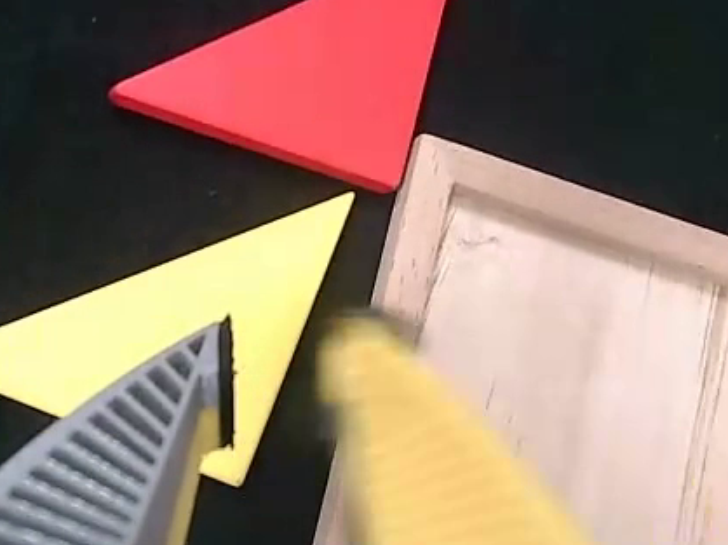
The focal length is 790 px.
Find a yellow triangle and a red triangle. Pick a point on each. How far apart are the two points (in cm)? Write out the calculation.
Yellow triangle: pixel (53, 357), depth ≈ 15.8 cm
Red triangle: pixel (316, 86), depth ≈ 17.7 cm
Offset in the image plane ≈ 7.9 cm
Depth offset = 17.7 - 15.8 = 1.9 cm
Distance = sqrt(offset in the image plane^2 + depth offset^2) = sqrt(7.9^2 + 1.9^2) = 8.1 cm
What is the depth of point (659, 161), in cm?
19.6
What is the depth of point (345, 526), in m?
0.164
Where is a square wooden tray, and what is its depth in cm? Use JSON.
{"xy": [653, 356], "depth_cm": 18.5}
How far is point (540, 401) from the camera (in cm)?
17.9
